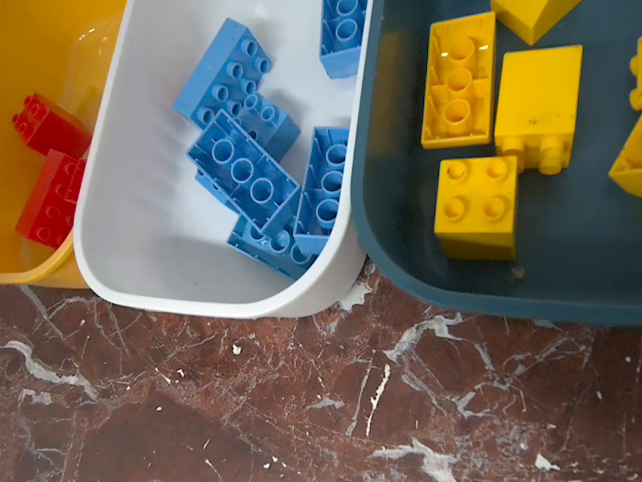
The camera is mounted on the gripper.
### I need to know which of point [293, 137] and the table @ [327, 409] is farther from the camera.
point [293, 137]

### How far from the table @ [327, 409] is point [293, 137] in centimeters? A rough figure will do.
16 cm

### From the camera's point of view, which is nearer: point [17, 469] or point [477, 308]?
point [477, 308]

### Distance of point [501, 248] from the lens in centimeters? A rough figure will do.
20 cm

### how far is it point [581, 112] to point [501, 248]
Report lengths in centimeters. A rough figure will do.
8 cm

